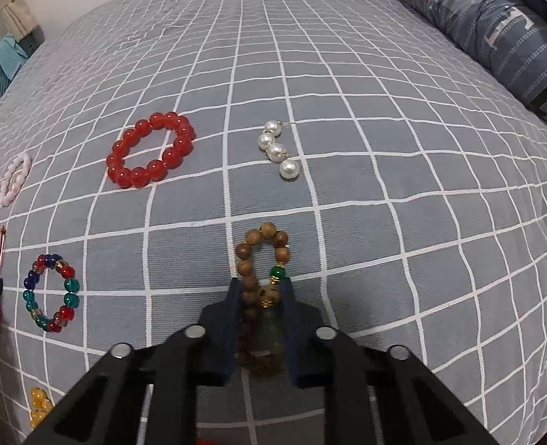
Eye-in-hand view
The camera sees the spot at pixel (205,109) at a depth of 7.2 inches.
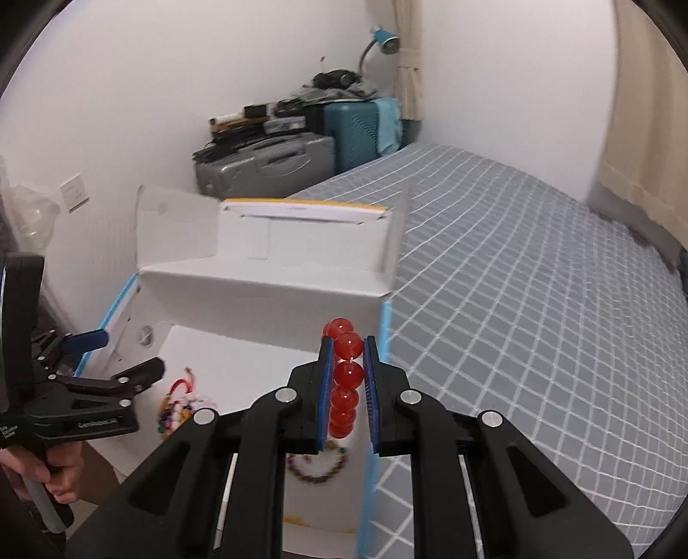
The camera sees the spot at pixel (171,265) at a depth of 11.6 inches.
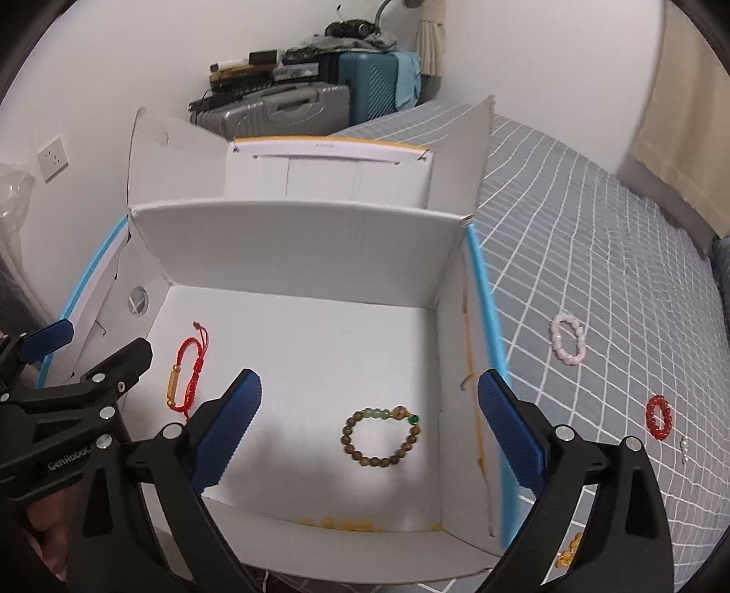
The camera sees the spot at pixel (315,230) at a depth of 8.9 inches.
